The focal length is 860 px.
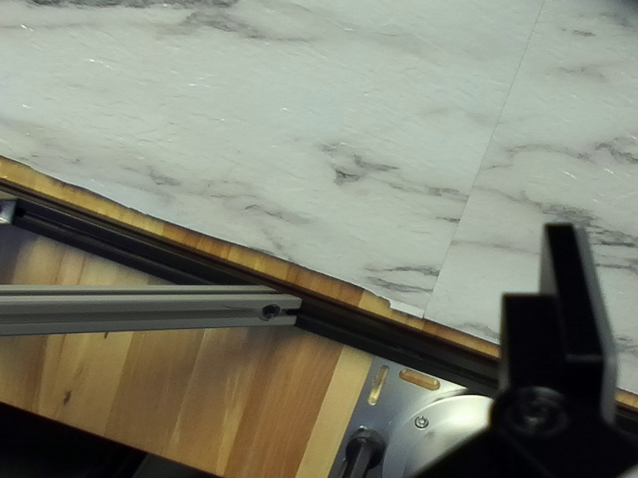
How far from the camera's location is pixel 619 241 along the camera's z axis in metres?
0.525

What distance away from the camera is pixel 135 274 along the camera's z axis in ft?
1.948

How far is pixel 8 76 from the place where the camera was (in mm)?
571

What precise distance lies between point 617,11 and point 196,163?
0.275 meters

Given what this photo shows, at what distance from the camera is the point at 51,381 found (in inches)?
25.17

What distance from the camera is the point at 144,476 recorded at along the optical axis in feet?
3.774

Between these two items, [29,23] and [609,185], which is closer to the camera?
[609,185]

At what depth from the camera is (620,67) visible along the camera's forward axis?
495 mm

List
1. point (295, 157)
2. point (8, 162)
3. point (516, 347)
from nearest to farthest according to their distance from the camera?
point (516, 347) → point (295, 157) → point (8, 162)

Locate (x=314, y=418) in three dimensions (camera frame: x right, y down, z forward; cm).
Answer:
(-0.2, 12.5, 60.9)

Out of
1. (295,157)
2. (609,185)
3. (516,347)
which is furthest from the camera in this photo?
(295,157)

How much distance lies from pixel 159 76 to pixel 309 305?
170mm

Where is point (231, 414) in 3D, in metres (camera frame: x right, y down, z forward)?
(-0.059, 0.123, 0.621)

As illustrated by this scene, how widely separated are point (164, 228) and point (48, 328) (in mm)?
127

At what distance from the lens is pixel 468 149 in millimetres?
527

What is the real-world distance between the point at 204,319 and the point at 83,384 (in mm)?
154

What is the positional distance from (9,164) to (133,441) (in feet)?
0.679

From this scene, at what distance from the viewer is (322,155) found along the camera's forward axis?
547mm

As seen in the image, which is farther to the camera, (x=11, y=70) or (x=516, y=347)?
(x=11, y=70)

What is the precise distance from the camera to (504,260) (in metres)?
0.544

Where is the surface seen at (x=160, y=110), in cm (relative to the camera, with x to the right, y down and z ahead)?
(-9.6, -8.0, 55.9)

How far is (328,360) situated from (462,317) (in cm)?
9.9
